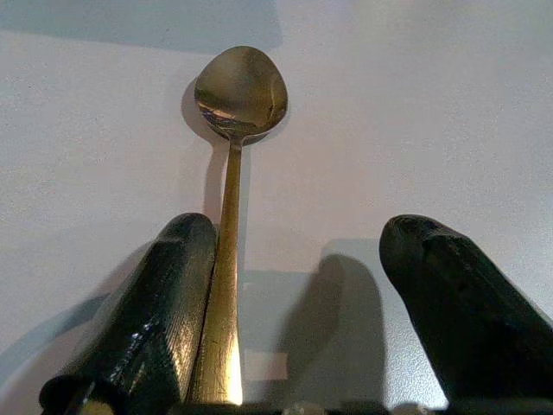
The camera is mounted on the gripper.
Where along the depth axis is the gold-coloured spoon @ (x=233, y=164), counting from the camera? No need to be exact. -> Approx. 12 centimeters
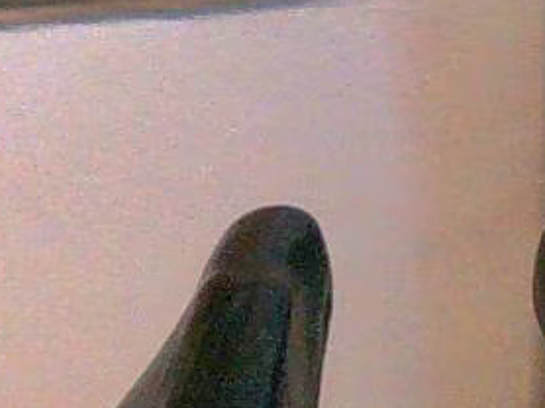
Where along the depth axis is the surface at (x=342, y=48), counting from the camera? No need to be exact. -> Approx. 50 centimeters
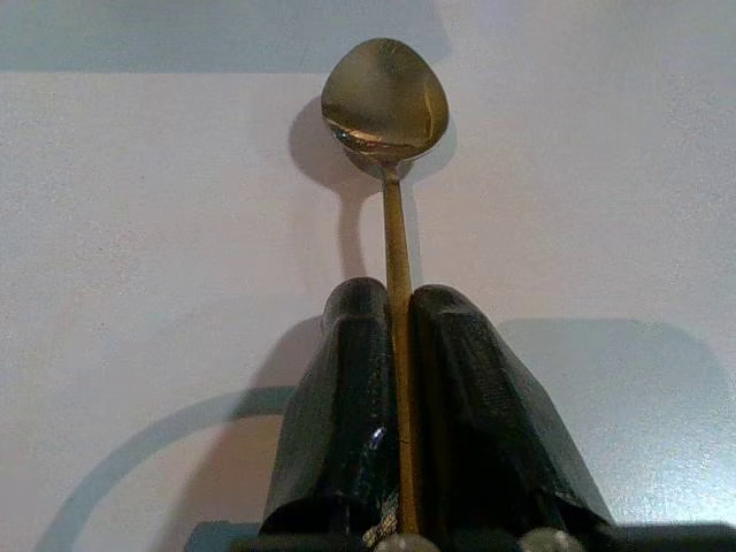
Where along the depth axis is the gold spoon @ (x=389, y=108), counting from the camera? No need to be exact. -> Approx. 13 centimeters
